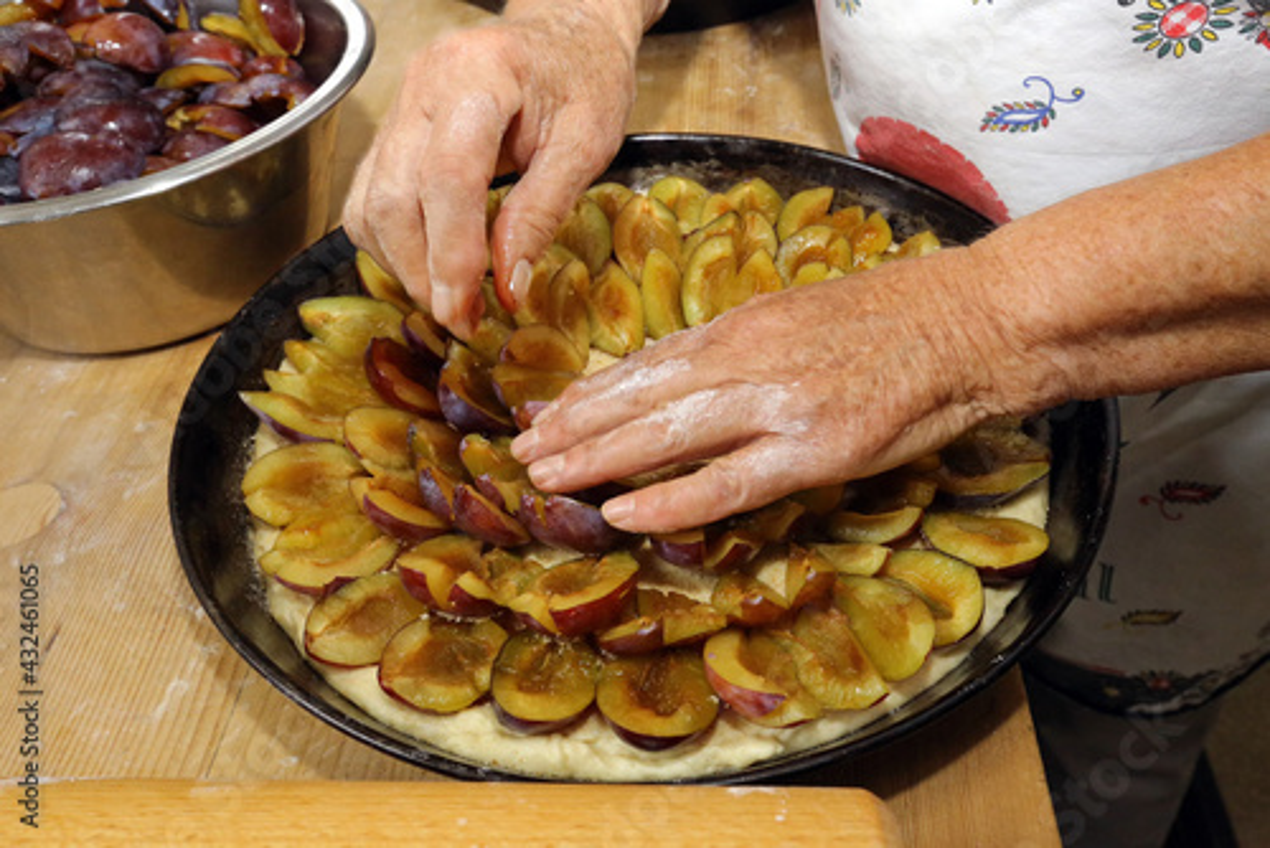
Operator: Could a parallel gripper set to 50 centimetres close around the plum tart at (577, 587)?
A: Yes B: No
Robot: A
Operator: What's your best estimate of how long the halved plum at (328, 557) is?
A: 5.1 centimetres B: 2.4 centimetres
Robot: A
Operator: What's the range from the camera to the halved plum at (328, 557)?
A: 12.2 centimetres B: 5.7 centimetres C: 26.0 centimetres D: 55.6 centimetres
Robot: D
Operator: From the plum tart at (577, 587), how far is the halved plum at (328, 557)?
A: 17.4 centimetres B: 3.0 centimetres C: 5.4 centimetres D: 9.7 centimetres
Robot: D
